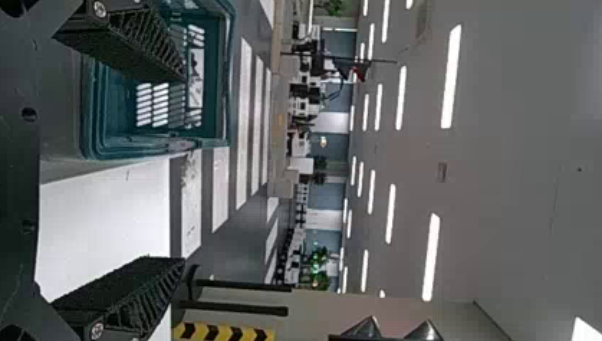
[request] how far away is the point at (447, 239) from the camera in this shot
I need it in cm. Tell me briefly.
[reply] Approximately 379 cm.
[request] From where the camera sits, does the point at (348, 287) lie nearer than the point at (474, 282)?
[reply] Nope.
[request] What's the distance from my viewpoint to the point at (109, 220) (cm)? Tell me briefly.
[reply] 46 cm, roughly.
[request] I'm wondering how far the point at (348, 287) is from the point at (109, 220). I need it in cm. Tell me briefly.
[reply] 1092 cm
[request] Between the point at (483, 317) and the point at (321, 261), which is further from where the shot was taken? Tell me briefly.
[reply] It would be the point at (321, 261).
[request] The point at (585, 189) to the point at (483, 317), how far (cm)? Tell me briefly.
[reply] Estimated: 150 cm.
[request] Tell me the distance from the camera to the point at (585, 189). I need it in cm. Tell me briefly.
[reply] Estimated at 190 cm.
